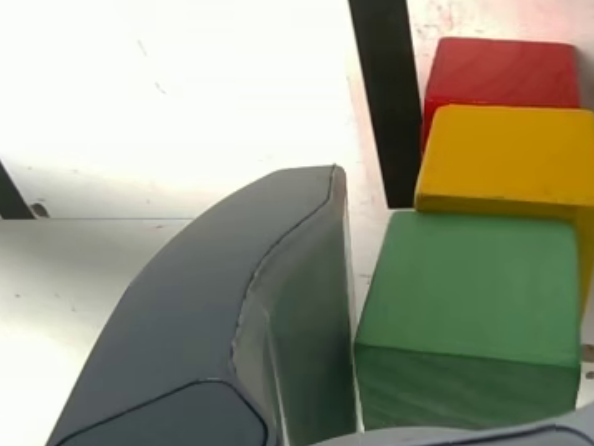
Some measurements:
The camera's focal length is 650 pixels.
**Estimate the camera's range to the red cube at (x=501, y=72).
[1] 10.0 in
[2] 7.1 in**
2

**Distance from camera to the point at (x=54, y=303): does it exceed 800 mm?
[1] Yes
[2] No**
2

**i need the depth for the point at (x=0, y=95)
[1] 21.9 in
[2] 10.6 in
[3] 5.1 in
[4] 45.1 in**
2

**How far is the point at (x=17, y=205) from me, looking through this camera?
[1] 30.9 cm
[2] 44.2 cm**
1

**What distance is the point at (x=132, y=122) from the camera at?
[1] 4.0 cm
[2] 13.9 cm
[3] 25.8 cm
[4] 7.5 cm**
3

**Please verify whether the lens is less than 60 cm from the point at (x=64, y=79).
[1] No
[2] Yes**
2

